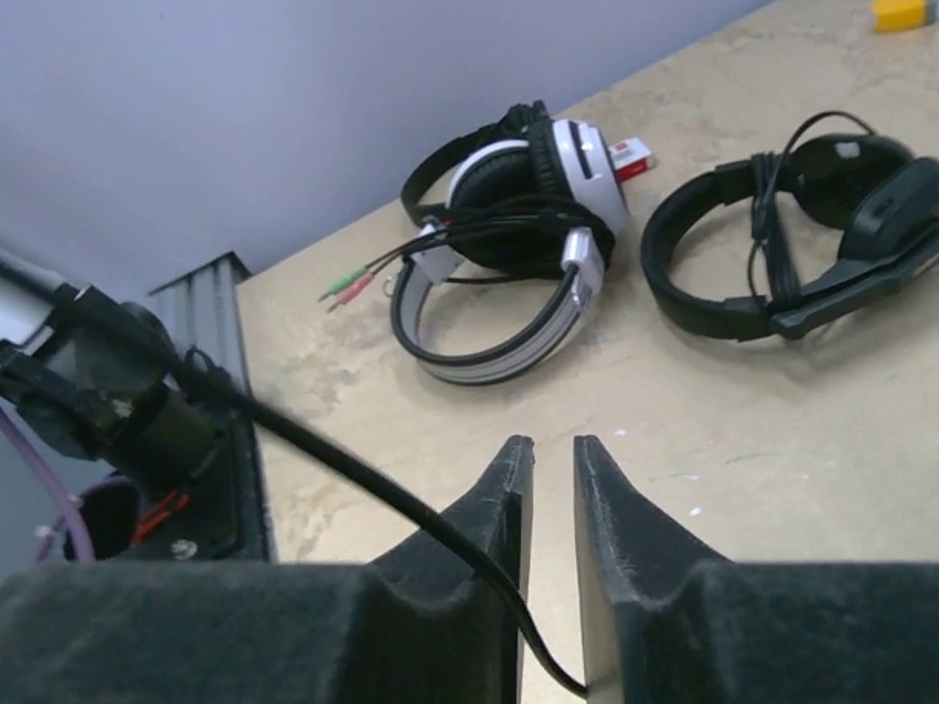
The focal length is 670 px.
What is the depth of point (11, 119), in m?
0.560
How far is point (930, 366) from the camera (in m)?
0.372
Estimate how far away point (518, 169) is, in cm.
47.2
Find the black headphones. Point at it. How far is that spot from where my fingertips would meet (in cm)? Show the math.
Where the fingertips would meet: pixel (552, 448), depth ≈ 15.0 cm
Black headphones: pixel (879, 192), depth ≈ 37.0 cm
Ahead = object depth - fingertip depth = 37.0 - 15.0 = 22.0 cm
Right of the fingertips ≈ 18.0 cm
Down from the fingertips ≈ -11.9 cm
Total distance = sqrt(ahead^2 + right^2 + down^2) = sqrt(22.0^2 + 18.0^2 + (-11.9)^2) = 30.8 cm
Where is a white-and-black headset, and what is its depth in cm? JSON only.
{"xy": [554, 160], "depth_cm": 45.8}
